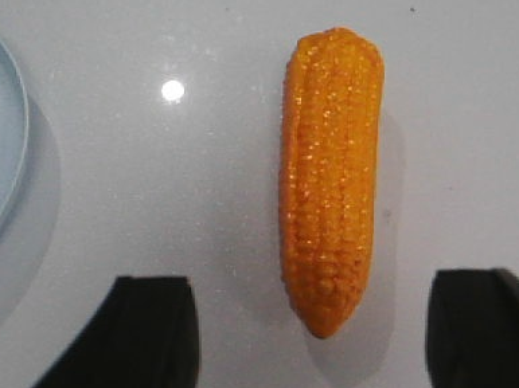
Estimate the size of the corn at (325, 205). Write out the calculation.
Actual size ≈ 13.3 cm
Opposite edges: (317, 336), (336, 29)
Size in pixels = √((336 − 317)² + (336 − 29)²) = 308 px
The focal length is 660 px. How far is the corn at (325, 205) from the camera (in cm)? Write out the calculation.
Depth = focal length × actual size / size in pixels = 660 × 13.3 / 308 = 28.5 cm
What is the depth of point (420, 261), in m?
0.291
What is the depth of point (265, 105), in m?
0.328
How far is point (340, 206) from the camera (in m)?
0.261
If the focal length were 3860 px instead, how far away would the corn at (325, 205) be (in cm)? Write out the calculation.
Depth = focal length × actual size / size in pixels = 3860 × 13.3 / 308 = 166.7 cm
